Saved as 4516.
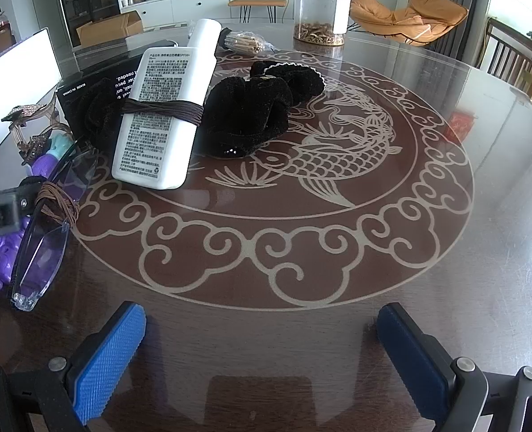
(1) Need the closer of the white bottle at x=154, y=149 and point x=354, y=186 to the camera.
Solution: The white bottle at x=154, y=149
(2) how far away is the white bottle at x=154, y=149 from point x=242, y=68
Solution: 0.193 meters
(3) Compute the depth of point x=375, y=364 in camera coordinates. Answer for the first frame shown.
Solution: 0.100 meters
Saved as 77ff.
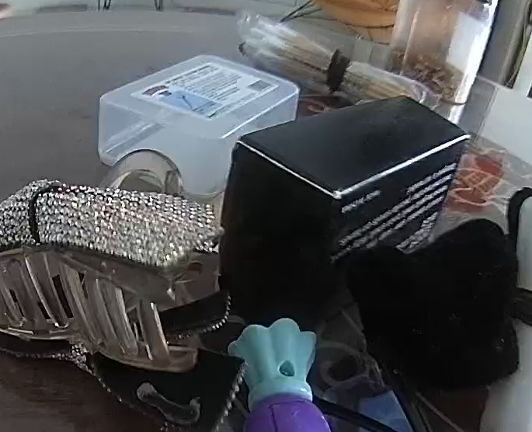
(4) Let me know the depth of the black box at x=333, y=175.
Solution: 0.122 meters
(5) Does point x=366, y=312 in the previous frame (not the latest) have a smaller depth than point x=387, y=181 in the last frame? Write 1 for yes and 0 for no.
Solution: 1
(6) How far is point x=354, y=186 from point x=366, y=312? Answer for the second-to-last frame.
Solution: 0.080 meters
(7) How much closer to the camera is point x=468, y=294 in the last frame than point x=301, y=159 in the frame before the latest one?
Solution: 0.060 meters
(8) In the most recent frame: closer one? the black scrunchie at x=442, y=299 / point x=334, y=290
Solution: The black scrunchie at x=442, y=299
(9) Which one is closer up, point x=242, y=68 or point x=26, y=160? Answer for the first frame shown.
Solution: Point x=26, y=160
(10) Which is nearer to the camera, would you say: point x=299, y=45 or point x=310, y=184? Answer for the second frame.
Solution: Point x=310, y=184
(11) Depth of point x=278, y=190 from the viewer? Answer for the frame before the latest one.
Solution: 0.160 meters
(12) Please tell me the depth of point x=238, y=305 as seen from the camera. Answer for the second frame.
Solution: 0.152 meters
